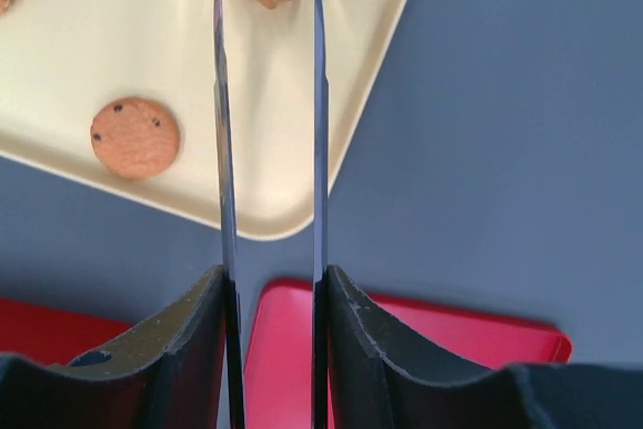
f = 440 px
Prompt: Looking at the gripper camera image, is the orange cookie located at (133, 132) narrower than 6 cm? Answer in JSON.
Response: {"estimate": true}

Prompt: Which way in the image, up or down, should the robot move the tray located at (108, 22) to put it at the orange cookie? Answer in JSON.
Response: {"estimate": "down"}

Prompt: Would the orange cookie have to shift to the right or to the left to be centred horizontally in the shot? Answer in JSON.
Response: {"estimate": "right"}

